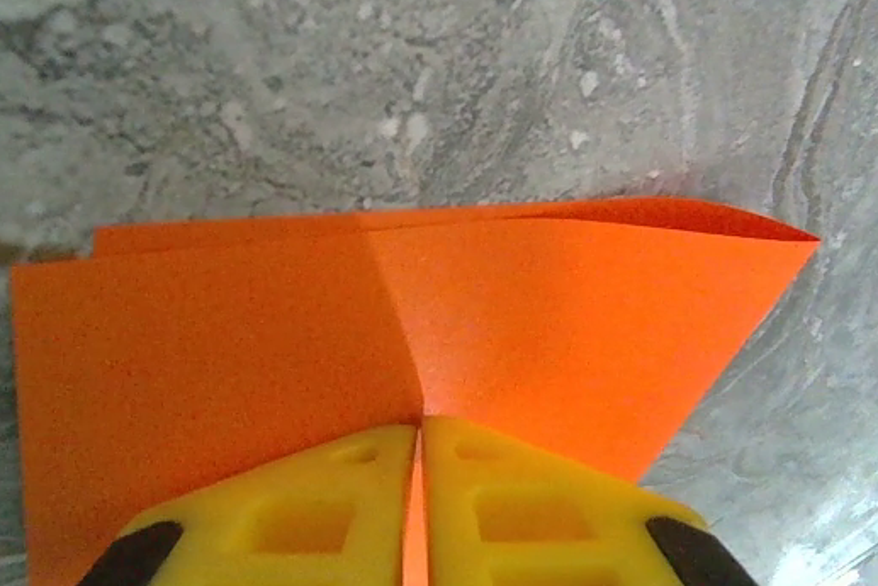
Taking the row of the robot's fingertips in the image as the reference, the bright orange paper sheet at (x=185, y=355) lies above it.
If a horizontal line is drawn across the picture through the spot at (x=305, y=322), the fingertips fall below it.
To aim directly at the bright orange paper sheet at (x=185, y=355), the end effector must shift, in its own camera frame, up.
